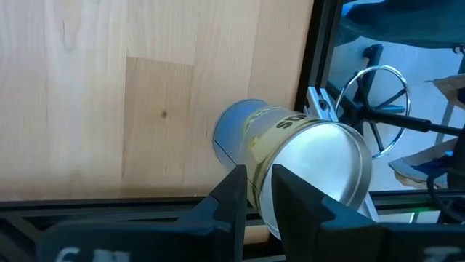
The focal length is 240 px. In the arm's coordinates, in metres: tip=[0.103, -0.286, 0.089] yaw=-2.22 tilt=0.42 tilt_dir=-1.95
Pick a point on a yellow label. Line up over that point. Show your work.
Yellow label: at (269, 141)
Going straight down, the gripper lands at: (250, 169)
Gap right in the image ≈ 0.013 m
Gap up in the image ≈ 0.012 m
Image right, in the arm's axes = (cos(yaw), sin(yaw)) = (cos(-2.22), sin(-2.22)) = (-0.605, -0.797)
Image up, in the arm's axes = (-sin(yaw), cos(yaw)) = (0.797, -0.605)
Move = gap right * image right + gap up * image up = 0.013 * (-0.605, -0.797) + 0.012 * (0.797, -0.605) = (0.002, -0.018) m
Target = tip + move = (0.103, -0.286) + (0.002, -0.018) = (0.105, -0.304) m
Length of the move = sqrt(0.002^2 + (-0.018)^2) = 0.018 m
Lined up to begin with (within 0.02 m)? 0.018 < 0.02, so yes
